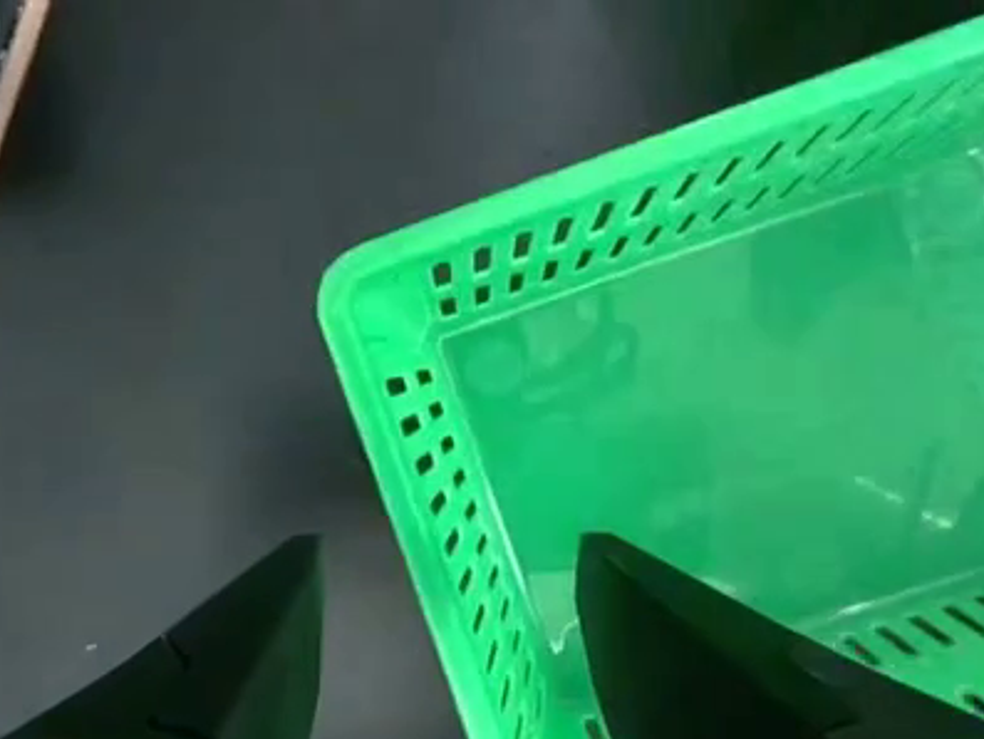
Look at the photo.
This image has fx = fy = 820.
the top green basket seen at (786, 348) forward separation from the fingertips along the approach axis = 78 millimeters
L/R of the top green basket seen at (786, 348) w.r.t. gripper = Right
